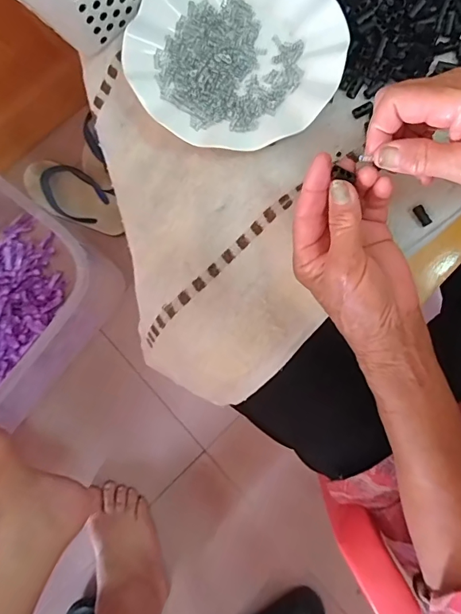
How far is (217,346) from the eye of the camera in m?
0.385

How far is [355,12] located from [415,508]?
15.52 inches

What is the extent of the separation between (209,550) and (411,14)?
0.899 m

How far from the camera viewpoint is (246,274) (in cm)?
38.0

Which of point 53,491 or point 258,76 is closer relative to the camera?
point 258,76

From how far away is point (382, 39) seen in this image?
12.76 inches

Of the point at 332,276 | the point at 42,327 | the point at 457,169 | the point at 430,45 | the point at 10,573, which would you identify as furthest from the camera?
the point at 42,327

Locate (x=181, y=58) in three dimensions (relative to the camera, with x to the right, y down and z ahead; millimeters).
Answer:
(-42, -222, 352)

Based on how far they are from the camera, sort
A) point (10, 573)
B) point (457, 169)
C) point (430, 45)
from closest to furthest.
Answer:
point (457, 169) → point (430, 45) → point (10, 573)

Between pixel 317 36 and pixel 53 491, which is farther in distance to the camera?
pixel 53 491

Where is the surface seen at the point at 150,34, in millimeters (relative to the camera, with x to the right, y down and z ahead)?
(-70, -243, 352)

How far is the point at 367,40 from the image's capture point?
1.071 ft

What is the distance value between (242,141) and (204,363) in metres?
0.195

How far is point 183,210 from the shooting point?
0.377 metres

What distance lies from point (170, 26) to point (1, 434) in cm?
55.2

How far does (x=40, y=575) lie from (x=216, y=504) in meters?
0.358

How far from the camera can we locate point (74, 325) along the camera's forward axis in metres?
0.875

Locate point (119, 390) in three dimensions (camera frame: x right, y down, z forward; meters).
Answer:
(-0.198, 0.141, 0.890)

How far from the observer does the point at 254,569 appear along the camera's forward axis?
87.7cm

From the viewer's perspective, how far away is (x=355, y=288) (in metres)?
0.278

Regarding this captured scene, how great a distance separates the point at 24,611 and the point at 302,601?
46.2cm

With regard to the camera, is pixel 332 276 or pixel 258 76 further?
pixel 258 76

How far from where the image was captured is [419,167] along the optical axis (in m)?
0.249
